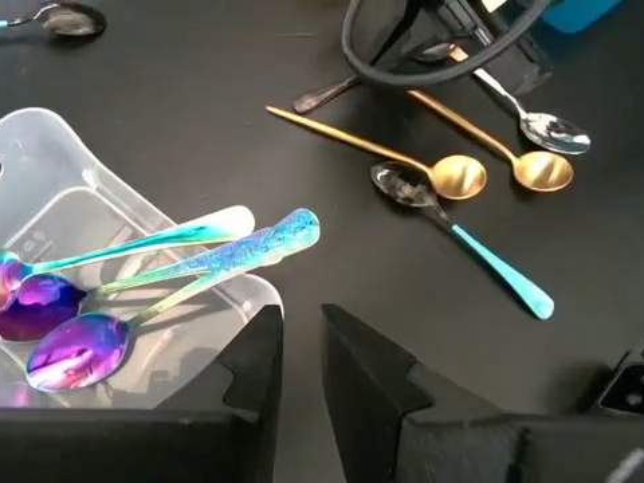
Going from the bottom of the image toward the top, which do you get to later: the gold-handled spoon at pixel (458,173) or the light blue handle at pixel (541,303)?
The gold-handled spoon
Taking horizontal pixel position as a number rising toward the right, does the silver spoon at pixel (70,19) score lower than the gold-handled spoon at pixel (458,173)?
Yes
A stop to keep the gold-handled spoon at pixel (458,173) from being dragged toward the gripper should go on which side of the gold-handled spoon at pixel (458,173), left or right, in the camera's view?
Left
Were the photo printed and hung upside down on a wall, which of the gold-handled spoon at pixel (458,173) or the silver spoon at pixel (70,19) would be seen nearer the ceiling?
The gold-handled spoon
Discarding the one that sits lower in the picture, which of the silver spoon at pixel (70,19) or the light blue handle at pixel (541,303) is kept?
The silver spoon
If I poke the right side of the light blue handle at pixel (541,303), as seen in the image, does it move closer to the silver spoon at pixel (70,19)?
Yes
